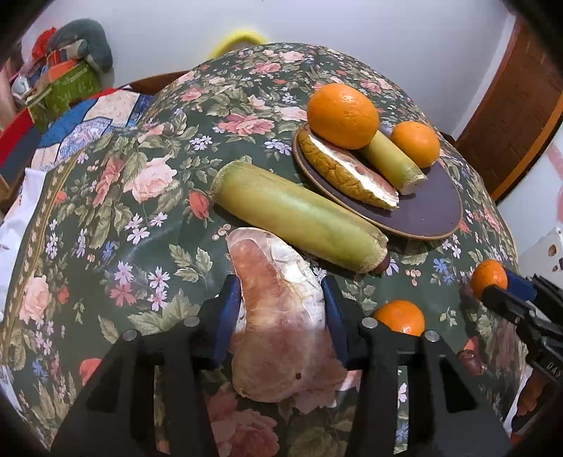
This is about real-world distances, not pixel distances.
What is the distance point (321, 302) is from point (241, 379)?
0.06 m

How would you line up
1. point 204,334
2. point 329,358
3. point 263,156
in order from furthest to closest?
point 263,156
point 329,358
point 204,334

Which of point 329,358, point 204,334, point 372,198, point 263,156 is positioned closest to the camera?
point 204,334

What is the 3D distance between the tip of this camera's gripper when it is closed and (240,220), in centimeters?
5.0

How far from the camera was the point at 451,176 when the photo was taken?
0.24 m

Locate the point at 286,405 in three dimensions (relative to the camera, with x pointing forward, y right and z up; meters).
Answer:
(0.082, 0.002, -0.090)

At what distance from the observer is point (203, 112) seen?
0.20 meters

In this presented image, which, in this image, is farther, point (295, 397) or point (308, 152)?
point (308, 152)

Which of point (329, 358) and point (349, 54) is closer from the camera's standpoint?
point (329, 358)

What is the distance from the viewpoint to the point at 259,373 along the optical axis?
8.6cm

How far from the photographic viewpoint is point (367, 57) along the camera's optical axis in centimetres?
105.3

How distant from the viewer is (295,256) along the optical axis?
0.12 metres

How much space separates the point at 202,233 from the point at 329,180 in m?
0.10

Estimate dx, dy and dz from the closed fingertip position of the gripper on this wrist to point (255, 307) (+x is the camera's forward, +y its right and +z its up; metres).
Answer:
(-0.026, -0.013, -0.006)

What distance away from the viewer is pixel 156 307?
9.5 centimetres

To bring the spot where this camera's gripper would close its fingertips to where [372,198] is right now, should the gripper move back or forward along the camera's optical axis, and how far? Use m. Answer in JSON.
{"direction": "forward", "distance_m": 0.025}

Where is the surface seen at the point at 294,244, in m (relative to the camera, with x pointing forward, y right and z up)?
(0.124, 0.007, -0.010)

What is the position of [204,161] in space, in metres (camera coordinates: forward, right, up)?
(0.162, -0.063, 0.053)

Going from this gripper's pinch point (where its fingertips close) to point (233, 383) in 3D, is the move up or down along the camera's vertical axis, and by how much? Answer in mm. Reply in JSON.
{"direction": "down", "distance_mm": 43}

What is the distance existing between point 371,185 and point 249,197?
0.321 ft

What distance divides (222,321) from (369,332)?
2.29 inches

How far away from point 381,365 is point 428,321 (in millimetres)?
104

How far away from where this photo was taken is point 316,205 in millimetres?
126

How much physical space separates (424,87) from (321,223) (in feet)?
6.44

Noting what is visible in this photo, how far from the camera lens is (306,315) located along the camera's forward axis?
0.319ft

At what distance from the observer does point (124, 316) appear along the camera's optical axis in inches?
3.35

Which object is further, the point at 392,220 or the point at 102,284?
the point at 392,220
